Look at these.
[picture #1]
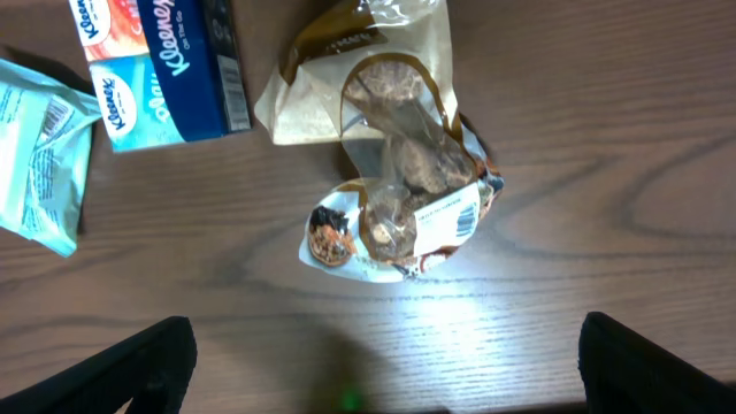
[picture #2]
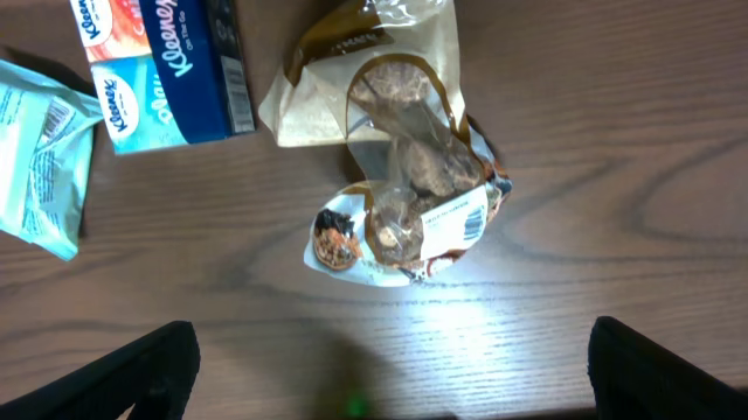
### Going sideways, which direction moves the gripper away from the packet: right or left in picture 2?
Right

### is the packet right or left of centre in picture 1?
Left

